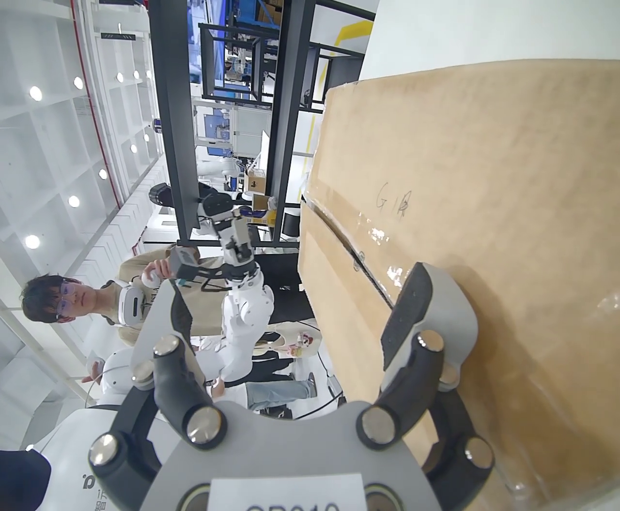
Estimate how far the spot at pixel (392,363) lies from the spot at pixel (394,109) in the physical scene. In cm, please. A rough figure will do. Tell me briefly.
14 centimetres or so.
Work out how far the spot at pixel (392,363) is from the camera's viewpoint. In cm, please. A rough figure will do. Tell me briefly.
8 centimetres or so.
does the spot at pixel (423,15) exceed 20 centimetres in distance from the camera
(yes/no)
yes
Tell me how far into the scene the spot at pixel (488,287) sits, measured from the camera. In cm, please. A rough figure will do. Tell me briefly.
9 centimetres.
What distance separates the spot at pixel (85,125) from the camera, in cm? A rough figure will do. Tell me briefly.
It's about 389 centimetres away.
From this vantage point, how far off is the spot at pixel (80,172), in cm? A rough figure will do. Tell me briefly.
Its depth is about 388 centimetres.
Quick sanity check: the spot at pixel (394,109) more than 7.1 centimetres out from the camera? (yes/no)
yes
